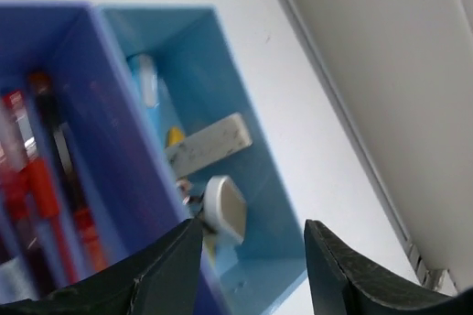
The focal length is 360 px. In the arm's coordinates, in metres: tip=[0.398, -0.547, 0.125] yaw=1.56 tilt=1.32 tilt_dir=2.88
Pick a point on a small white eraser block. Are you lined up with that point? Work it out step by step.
Small white eraser block: at (225, 136)
Going straight down, the gripper lands at: (143, 251)
Offset right in the image ≈ 0.017 m
Offset up in the image ≈ 0.063 m
Image right, in the arm's axes = (cos(yaw), sin(yaw)) = (cos(1.56), sin(1.56)) = (0.011, 1.000)
Image up, in the arm's axes = (-sin(yaw), cos(yaw)) = (-1.000, 0.011)
Move = offset right · image right + offset up · image up = 0.017 · (0.011, 1.000) + 0.063 · (-1.000, 0.011) = (-0.063, 0.018) m
Goal = tip + move = (0.398, -0.547) + (-0.063, 0.018) = (0.335, -0.529) m
Length of the move = √((-0.063)² + 0.018²) = 0.066 m
Lined up (within 0.02 m)? 0.066 ≥ 0.02, so no
